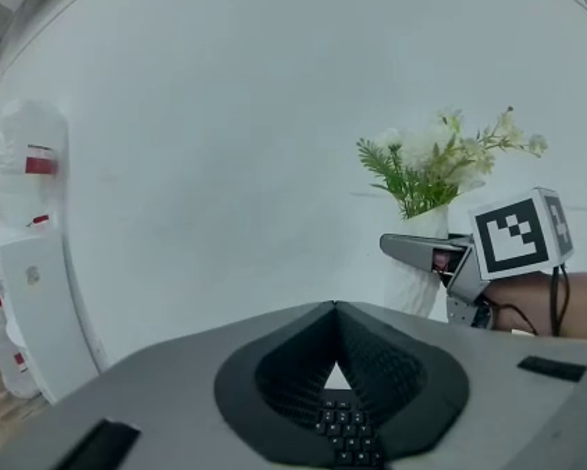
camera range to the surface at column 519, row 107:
31.2 centimeters
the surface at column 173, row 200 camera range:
57.2 centimeters
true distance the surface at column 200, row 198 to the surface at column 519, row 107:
96.0 centimeters
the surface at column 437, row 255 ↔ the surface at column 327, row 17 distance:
66.0 centimeters
